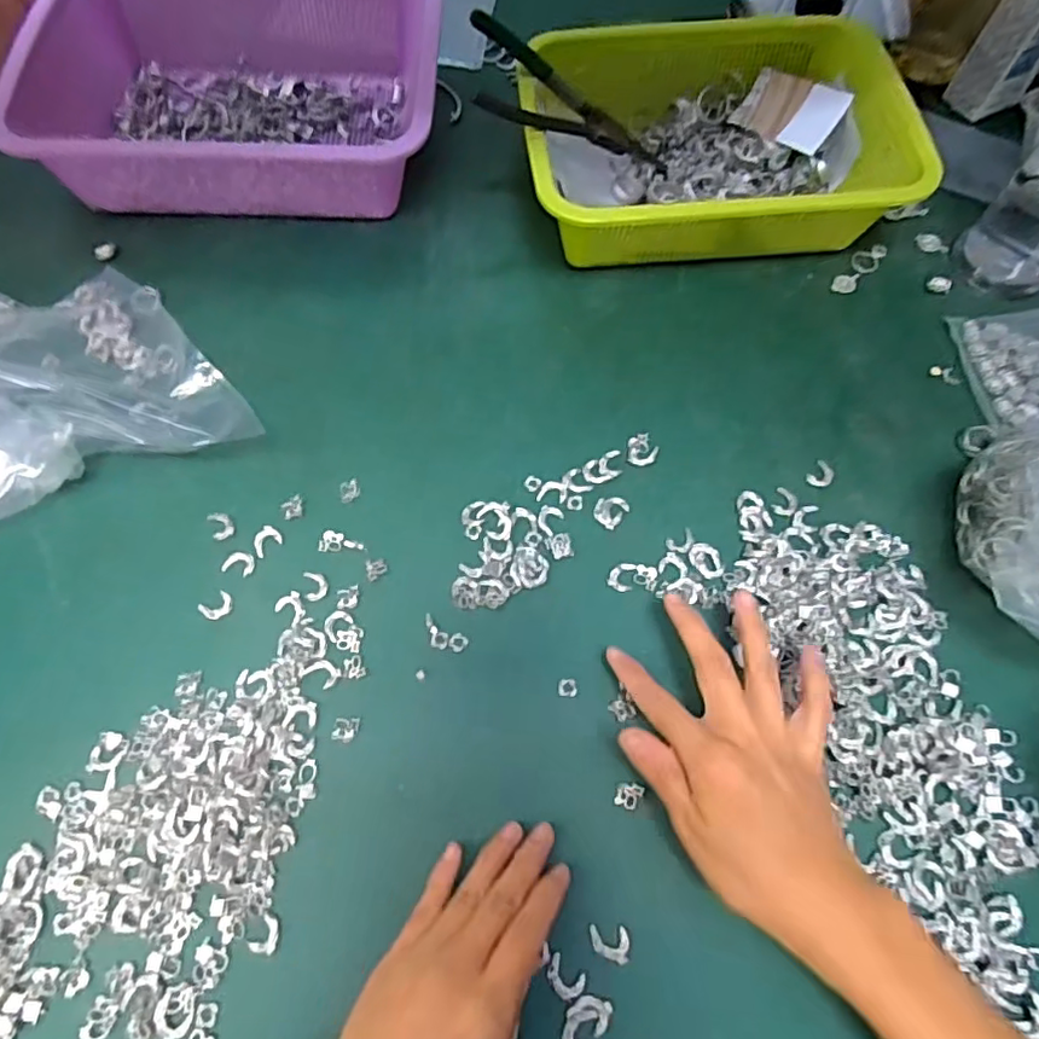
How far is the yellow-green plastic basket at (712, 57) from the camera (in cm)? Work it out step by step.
Opposite edges: (525, 152), (926, 125)
Physical span ≈ 29.6 cm
Apparent span = √((926 - 525)² + (152 - 125)²) = 402 px
Focal length ≈ 680 px
Depth = focal length × physical span / apparent span = 680 × 29.6 / 402 = 50.1 cm
